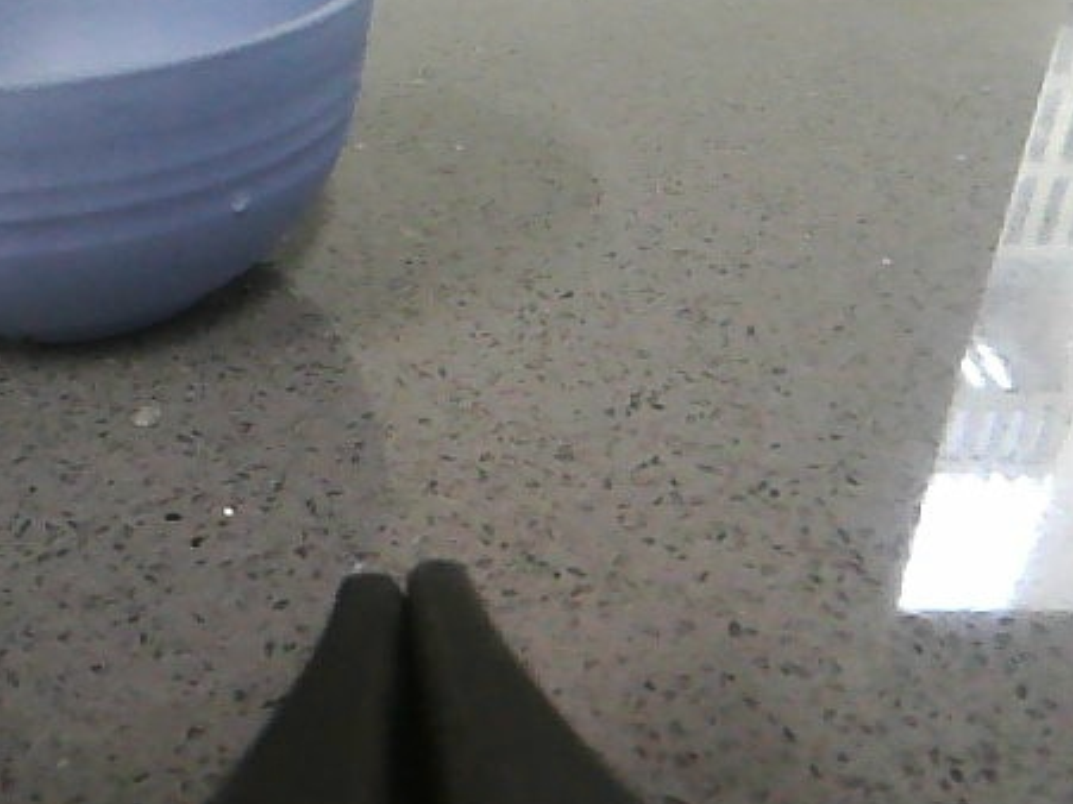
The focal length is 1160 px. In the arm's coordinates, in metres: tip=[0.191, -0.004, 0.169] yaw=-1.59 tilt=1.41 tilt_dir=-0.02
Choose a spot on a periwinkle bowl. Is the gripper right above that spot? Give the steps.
Periwinkle bowl: pixel (22, 115)
Spot straight below the gripper: below the picture
Gap right in the picture ≈ -0.063 m
Gap up in the picture ≈ 0.104 m
Picture right, in the arm's axes = (cos(yaw), sin(yaw)) = (cos(-1.59), sin(-1.59)) = (-0.019, -1.000)
Picture up, in the arm's axes = (-sin(yaw), cos(yaw)) = (1.000, -0.019)
Move = gap right × picture right + gap up × picture up = -0.063 × (-0.019, -1.000) + 0.104 × (1.000, -0.019) = (0.105, 0.061) m
Target = tip + move = (0.191, -0.004) + (0.105, 0.061) = (0.296, 0.057) m
Length of the move = √(0.105² + 0.061²) = 0.121 m
Lined up (within 0.02 m)? 0.121 ≥ 0.02, so no
